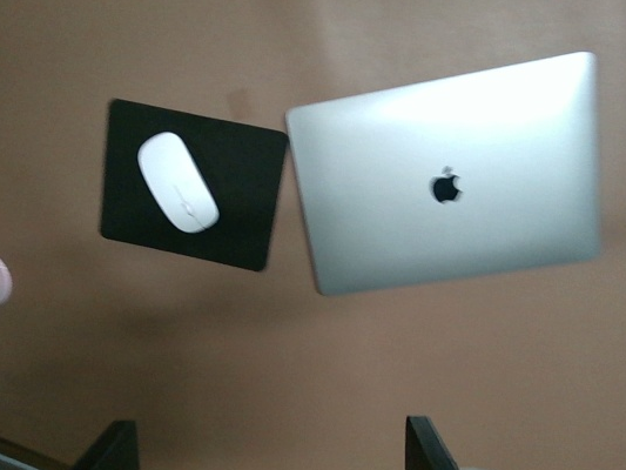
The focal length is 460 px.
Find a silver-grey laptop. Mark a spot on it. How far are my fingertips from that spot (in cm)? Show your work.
Where the fingertips would meet: pixel (274, 428), depth: about 16.4 cm
Silver-grey laptop: pixel (462, 175), depth: about 47.3 cm
Ahead = object depth - fingertip depth = 47.3 - 16.4 = 30.9 cm
Right of the fingertips: about 17.6 cm
Down from the fingertips: about -14.6 cm
Straight-line distance = sqrt(ahead^2 + right^2 + down^2) = sqrt(30.9^2 + 17.6^2 + (-14.6)^2) = 38.4 cm
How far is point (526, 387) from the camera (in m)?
0.54
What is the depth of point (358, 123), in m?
0.47
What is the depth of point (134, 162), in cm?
51.4
